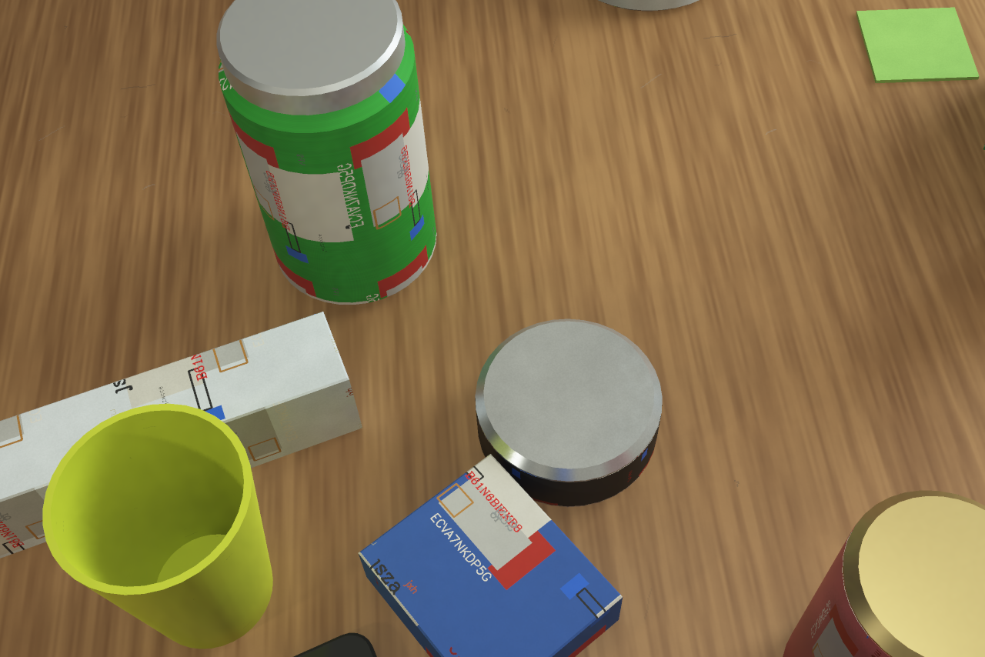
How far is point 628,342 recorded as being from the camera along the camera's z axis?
523 mm

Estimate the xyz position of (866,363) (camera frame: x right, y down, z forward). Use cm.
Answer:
(18.3, 1.7, 55.2)

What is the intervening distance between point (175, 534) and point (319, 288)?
0.141 meters

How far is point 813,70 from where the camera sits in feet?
2.176

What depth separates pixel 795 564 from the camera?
1.630ft

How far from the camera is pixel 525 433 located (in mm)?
498

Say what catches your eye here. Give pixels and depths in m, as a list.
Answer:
- can (569, 411): 0.503 m
- cup (164, 523): 0.490 m

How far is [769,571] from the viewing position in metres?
0.495

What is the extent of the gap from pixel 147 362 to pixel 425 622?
21.0cm

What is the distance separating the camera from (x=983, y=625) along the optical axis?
356 millimetres

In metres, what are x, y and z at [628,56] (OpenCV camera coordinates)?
(0.082, -0.163, 0.675)

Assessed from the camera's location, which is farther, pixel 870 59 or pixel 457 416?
pixel 870 59

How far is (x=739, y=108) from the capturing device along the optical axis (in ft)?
2.128

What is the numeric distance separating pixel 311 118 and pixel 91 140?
243mm

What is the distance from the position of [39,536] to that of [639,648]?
272 mm

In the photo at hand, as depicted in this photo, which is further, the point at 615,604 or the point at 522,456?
the point at 522,456

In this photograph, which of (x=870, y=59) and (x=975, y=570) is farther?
(x=870, y=59)

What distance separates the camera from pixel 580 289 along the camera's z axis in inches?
22.92
